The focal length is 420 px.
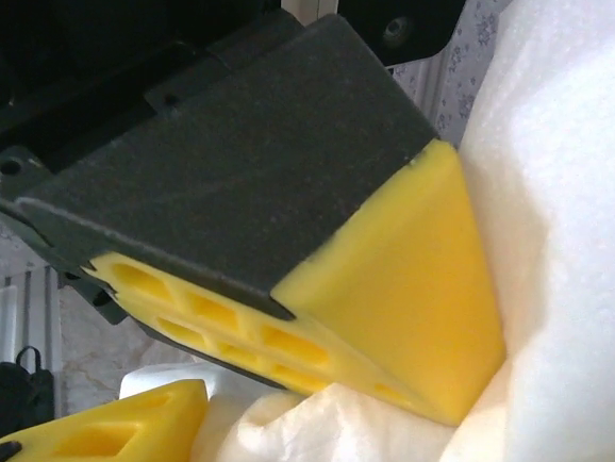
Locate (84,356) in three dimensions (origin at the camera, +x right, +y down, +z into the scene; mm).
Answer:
(-309, 174, 569)

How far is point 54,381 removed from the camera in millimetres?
541

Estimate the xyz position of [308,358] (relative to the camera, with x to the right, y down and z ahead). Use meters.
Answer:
(0.000, 0.019, 0.060)

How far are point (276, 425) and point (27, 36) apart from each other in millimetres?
72

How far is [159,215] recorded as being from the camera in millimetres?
49

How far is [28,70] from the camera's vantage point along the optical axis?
6.6 centimetres

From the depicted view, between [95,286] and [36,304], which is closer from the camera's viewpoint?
[95,286]

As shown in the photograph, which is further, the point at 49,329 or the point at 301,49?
the point at 49,329

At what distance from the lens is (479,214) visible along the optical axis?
0.063 m

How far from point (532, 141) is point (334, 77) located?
3.0cm

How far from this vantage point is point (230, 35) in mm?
74

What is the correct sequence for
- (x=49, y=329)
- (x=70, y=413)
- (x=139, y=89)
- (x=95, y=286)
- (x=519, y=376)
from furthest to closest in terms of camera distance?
(x=49, y=329), (x=70, y=413), (x=95, y=286), (x=139, y=89), (x=519, y=376)

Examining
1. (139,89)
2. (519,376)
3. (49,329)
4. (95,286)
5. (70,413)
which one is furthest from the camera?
(49,329)

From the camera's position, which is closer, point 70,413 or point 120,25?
point 120,25

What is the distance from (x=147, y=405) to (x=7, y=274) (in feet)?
2.486

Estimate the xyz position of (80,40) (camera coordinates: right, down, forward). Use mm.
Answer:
(-37, -31, 67)

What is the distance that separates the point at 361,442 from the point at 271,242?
33mm

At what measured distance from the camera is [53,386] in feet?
1.755

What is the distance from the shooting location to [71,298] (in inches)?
25.37

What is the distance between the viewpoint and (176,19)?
0.075 meters

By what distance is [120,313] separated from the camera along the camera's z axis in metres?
0.113

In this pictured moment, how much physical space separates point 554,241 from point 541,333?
0.038ft

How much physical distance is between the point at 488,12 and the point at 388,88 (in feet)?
2.379
